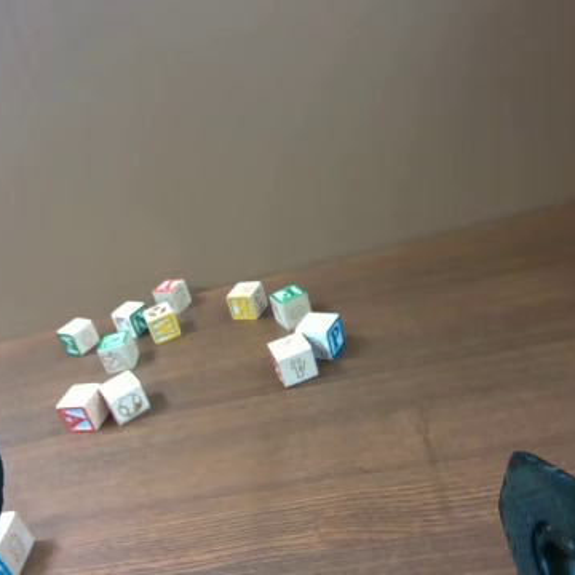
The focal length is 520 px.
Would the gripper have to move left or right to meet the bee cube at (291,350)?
right
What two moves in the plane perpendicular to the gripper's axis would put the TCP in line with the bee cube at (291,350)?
right 3.0 centimeters, then down 15.3 centimeters
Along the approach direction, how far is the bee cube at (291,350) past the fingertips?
roughly 29.3 centimeters
